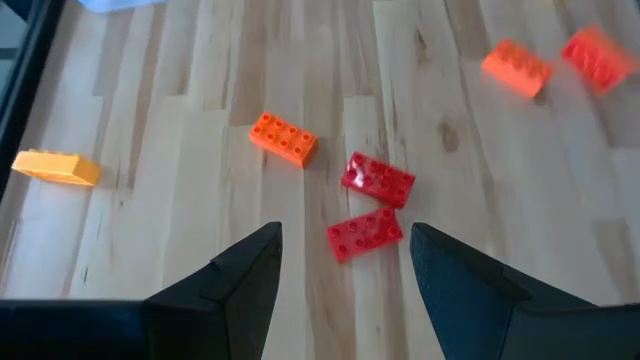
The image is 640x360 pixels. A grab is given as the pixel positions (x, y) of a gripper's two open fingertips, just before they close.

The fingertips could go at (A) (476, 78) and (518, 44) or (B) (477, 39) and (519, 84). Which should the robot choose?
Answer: A

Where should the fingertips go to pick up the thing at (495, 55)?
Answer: [[504, 98], [541, 56]]

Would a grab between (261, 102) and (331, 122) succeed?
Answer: No

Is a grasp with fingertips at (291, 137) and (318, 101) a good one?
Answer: No

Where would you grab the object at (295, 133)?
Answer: [[271, 163], [297, 123]]

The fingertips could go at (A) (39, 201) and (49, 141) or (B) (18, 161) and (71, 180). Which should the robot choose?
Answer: A

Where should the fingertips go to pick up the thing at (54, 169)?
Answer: [[55, 191], [71, 151]]

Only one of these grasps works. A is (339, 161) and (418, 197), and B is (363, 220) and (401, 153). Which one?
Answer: A

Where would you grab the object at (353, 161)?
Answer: [[336, 169], [421, 191]]

